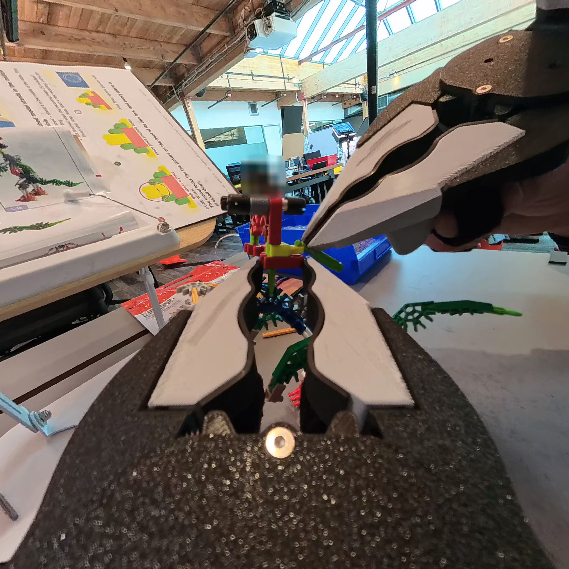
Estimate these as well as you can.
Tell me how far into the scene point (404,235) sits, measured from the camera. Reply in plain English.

From the lens, point (404,235) is about 14.1 cm away.

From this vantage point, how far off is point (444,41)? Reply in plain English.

Along the camera's viewing axis, point (444,41) is 494.4 cm out.

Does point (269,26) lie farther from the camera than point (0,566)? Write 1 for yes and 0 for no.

1

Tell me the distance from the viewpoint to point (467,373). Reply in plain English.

Seen from the camera, point (467,373) lies at a depth of 23.5 cm.

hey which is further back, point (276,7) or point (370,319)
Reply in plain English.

Between point (370,319) and point (276,7), the one that lies farther from the camera is point (276,7).

